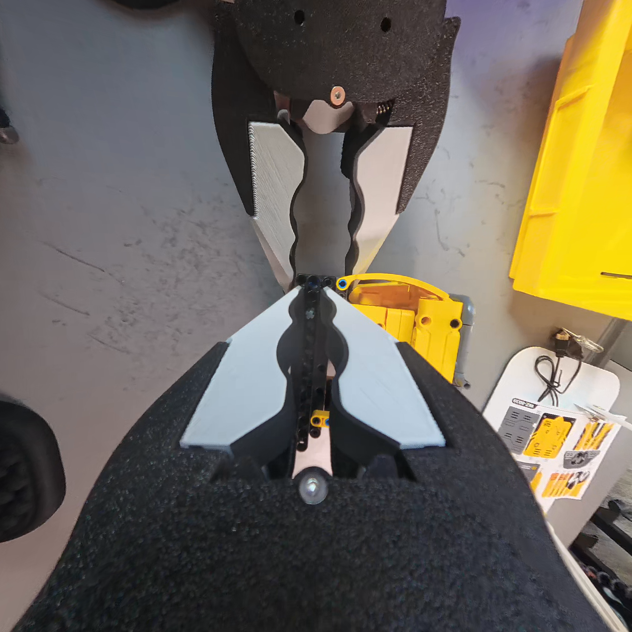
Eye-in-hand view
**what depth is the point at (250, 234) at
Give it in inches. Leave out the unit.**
8.4

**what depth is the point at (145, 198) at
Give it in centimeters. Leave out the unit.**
19.5

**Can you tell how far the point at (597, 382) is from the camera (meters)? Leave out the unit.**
0.307

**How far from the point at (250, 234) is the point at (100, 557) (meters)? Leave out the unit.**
0.199

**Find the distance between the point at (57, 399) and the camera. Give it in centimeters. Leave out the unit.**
21.8

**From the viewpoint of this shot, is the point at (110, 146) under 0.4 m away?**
yes

